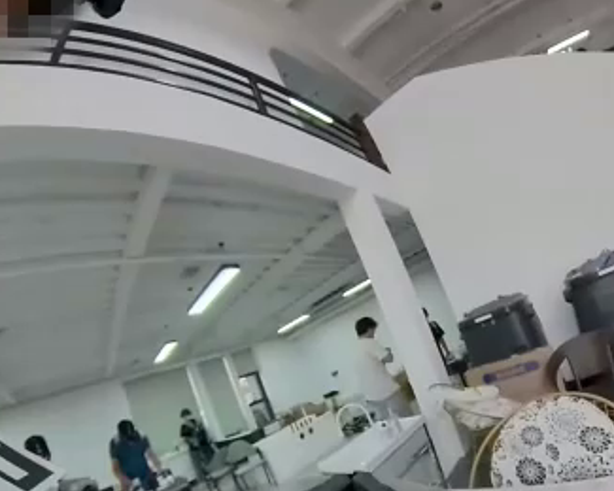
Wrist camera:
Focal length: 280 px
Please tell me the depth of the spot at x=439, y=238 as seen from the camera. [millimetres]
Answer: 2728 millimetres.
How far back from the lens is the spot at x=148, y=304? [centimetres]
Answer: 325.8 centimetres.
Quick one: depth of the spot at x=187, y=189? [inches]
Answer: 81.7 inches.
